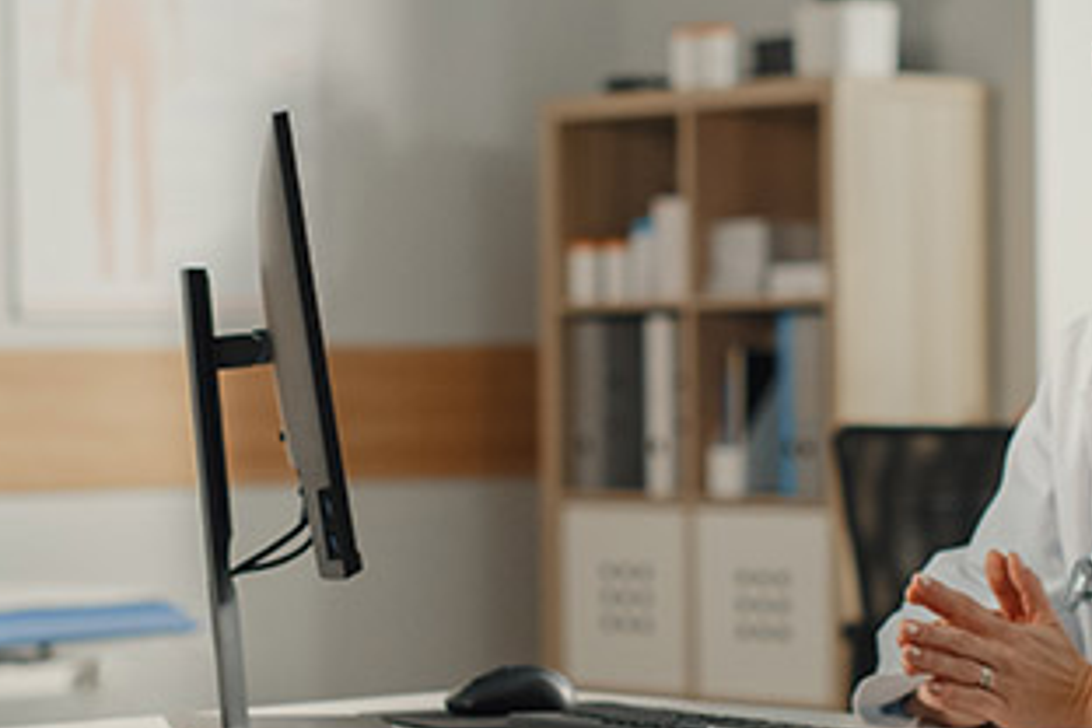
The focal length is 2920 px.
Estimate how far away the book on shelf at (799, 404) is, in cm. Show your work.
Edges: (801, 311), (801, 495)
True size ≈ 34.1 cm
Size in pixels = 495 − 311 = 184 px
Distance from the camera = focal length × true size / size in pixels = 2920 × 34.1 / 184 = 541.2 cm
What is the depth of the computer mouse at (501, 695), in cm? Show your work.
Edges: (443, 704), (574, 691)
True size ≈ 11.5 cm
Size in pixels = √((574 − 443)² + (704 − 691)²) = 132 px
Distance from the camera = focal length × true size / size in pixels = 2920 × 11.5 / 132 = 254.4 cm
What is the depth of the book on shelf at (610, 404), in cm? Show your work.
Edges: (604, 316), (605, 492)
True size ≈ 34.9 cm
Size in pixels = √((605 − 604)² + (492 − 316)²) = 176 px
Distance from the camera = focal length × true size / size in pixels = 2920 × 34.9 / 176 = 579.0 cm
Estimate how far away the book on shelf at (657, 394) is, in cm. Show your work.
Edges: (659, 312), (659, 498)
True size ≈ 35.8 cm
Size in pixels = 498 − 312 = 186 px
Distance from the camera = focal length × true size / size in pixels = 2920 × 35.8 / 186 = 562.0 cm
